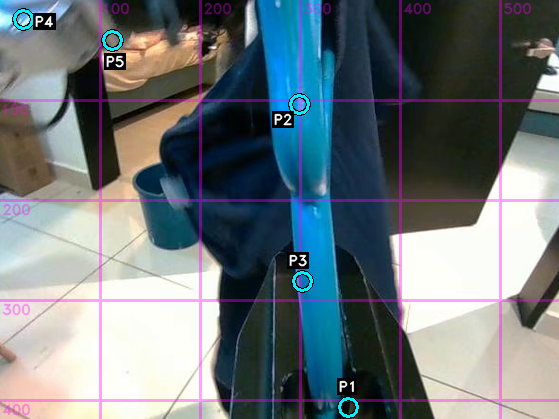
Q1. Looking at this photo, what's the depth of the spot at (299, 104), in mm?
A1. around 59 millimetres

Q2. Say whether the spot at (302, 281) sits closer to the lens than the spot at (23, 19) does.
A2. yes

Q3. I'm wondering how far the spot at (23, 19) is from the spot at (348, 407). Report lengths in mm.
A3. around 219 millimetres

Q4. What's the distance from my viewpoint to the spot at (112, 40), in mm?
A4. around 208 millimetres

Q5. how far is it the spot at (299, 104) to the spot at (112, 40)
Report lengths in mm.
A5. around 193 millimetres

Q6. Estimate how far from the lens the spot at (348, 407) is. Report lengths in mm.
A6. around 67 millimetres

